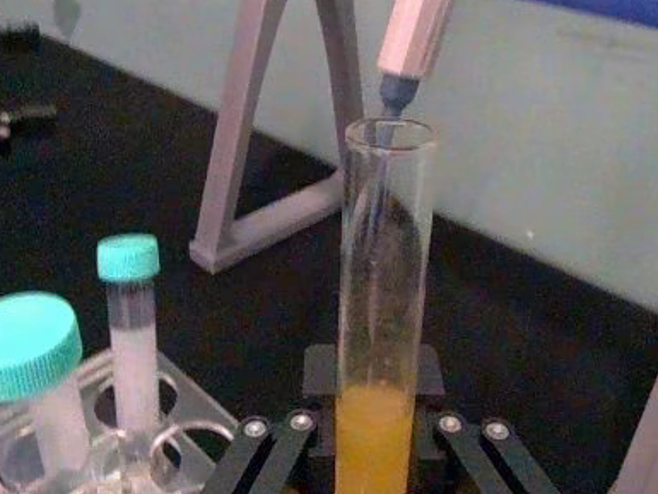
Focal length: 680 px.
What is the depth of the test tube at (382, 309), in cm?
12.8
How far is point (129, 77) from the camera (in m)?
0.753
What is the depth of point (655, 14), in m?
0.262
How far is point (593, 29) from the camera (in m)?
0.409
